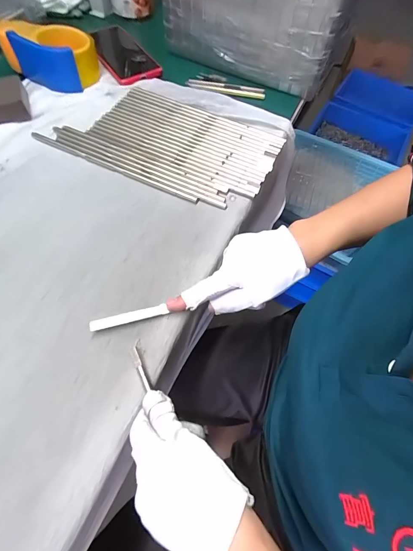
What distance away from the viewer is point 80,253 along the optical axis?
0.333m

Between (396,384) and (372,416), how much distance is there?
2.7 cm

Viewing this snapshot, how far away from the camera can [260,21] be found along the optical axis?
0.429m

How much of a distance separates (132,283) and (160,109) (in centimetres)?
28.6

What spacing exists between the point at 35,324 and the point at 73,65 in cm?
37.5

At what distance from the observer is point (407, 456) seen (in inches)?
6.36

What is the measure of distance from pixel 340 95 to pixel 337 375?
156.4cm

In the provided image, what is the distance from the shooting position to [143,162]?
0.400 m

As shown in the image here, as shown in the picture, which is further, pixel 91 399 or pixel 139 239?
pixel 139 239

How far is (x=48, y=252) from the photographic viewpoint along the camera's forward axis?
0.337 metres

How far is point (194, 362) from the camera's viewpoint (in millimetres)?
402

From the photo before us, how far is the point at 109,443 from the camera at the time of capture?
0.247m

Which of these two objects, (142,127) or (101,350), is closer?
(101,350)

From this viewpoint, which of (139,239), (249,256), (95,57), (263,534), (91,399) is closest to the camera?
(263,534)

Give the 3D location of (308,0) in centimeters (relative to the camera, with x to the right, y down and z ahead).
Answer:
(13.1, -35.4, 38.8)

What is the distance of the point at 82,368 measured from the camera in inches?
10.90

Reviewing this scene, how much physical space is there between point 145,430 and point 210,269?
171mm

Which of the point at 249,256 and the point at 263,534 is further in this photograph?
the point at 249,256

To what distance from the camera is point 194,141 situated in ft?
1.388

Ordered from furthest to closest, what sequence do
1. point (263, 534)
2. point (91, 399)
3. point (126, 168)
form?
point (126, 168) → point (91, 399) → point (263, 534)

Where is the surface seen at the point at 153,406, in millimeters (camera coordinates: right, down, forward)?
(-45, 112, 252)

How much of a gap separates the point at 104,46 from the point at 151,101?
0.247 metres

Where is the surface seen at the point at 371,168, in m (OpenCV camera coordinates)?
(0.459, -0.296, 0.823)
